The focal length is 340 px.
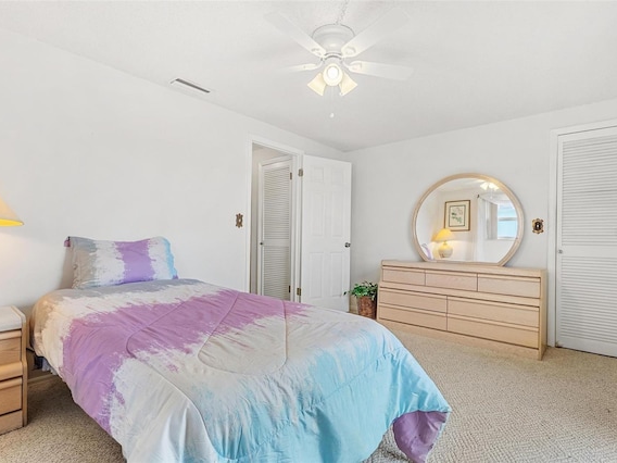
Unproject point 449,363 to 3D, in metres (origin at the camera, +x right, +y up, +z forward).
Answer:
(1.17, -1.09, 2.80)

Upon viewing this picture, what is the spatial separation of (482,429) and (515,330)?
62.1 inches

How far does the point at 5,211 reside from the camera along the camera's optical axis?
1.84 metres

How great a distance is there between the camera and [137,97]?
2733 mm

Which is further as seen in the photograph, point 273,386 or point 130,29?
point 130,29

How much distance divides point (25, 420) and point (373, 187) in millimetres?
4050

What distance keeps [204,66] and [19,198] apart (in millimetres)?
1533

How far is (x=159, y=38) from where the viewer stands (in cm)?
217

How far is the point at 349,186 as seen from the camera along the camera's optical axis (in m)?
4.64

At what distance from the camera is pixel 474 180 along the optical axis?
3764 mm

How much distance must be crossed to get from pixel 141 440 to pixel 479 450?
5.18 feet

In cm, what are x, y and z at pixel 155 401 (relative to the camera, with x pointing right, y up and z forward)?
(-42, -47, 93)

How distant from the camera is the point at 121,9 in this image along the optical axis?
1.90m

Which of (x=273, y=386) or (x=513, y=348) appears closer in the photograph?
(x=273, y=386)

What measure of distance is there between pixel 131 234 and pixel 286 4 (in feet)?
6.51

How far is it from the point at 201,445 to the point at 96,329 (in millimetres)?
870

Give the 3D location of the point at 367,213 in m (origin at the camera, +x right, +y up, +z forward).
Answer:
(0.82, 0.25, 4.68)

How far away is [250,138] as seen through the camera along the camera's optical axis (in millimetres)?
3588

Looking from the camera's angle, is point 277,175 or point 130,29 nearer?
point 130,29

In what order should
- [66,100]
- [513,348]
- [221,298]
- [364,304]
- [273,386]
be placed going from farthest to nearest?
[364,304] > [513,348] > [66,100] > [221,298] > [273,386]

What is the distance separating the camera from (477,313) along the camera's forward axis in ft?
10.8

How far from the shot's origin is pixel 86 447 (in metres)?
1.62

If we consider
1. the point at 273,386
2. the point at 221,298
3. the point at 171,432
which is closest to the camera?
the point at 171,432
